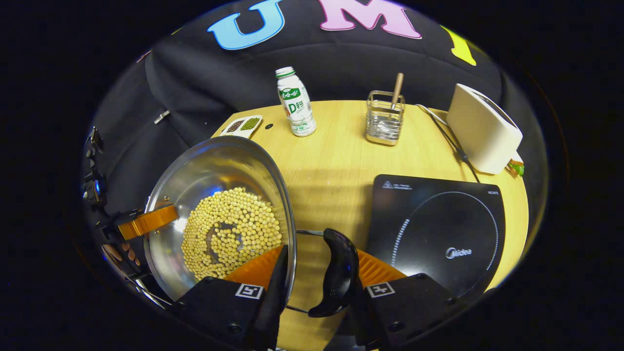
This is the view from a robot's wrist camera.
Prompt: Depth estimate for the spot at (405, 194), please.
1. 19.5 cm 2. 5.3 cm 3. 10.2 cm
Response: 1. 19.5 cm

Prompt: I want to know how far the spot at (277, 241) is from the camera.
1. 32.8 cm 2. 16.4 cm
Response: 2. 16.4 cm

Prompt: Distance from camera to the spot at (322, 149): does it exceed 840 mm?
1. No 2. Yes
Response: 1. No

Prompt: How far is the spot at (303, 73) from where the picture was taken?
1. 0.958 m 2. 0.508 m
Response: 2. 0.508 m

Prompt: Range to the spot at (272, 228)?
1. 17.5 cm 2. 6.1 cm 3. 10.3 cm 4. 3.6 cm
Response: 1. 17.5 cm

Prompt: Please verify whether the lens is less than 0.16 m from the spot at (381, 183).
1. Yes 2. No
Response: 2. No

